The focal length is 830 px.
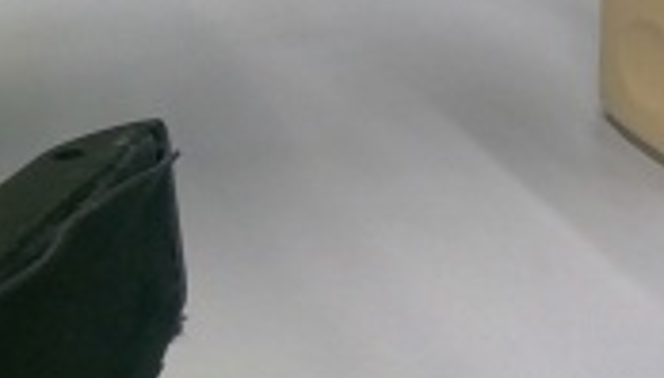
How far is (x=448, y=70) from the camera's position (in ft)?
1.236

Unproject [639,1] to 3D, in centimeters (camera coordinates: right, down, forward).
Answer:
(10.7, -6.5, 27.2)

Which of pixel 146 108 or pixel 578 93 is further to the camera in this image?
pixel 146 108

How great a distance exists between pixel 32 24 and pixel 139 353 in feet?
1.345

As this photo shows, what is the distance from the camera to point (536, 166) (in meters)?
0.310

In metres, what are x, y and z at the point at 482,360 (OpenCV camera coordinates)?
(0.044, 0.049, 0.241)

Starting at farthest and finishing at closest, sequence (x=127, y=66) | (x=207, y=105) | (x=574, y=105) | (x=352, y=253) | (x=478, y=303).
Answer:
(x=127, y=66)
(x=207, y=105)
(x=574, y=105)
(x=352, y=253)
(x=478, y=303)

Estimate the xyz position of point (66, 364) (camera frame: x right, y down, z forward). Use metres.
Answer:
(-0.021, 0.014, 0.076)

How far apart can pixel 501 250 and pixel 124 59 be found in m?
0.227

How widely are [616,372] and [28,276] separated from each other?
194 mm

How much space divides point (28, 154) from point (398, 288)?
17.4 centimetres

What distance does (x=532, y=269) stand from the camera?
0.876 feet

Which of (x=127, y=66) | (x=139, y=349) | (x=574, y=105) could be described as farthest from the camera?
(x=127, y=66)

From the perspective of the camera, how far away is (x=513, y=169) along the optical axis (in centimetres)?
31.0

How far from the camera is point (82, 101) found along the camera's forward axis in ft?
1.279

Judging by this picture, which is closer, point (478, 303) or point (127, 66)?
point (478, 303)

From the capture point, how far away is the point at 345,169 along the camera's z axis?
12.80 inches

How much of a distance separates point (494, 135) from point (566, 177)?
0.040 m

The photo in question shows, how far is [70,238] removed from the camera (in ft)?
0.248

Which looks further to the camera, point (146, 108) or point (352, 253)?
point (146, 108)

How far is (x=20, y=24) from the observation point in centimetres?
46.2

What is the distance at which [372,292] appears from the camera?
0.270 meters

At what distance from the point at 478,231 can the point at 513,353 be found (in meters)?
0.056
